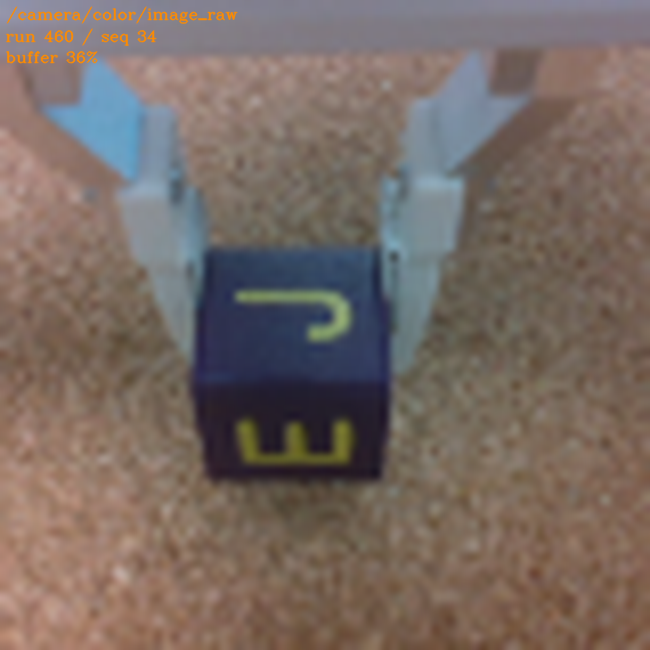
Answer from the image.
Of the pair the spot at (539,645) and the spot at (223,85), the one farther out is the spot at (223,85).
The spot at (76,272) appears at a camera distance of 255 millimetres.
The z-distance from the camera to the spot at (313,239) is 260 millimetres.
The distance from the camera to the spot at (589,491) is 207 millimetres.
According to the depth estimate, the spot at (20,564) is 201 millimetres from the camera.
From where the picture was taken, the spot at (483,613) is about 190 millimetres away.
